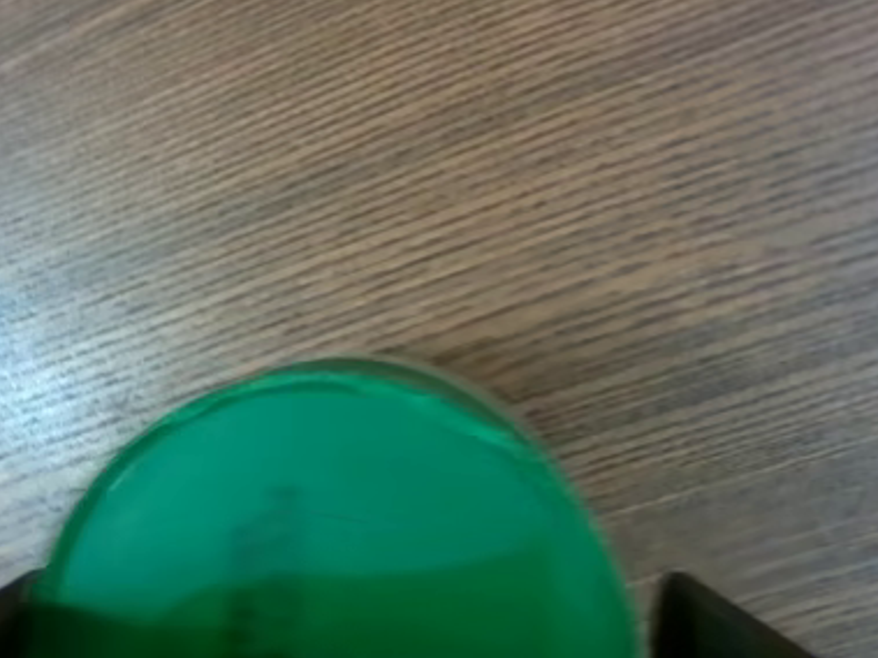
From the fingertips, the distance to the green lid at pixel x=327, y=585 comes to 2 cm.
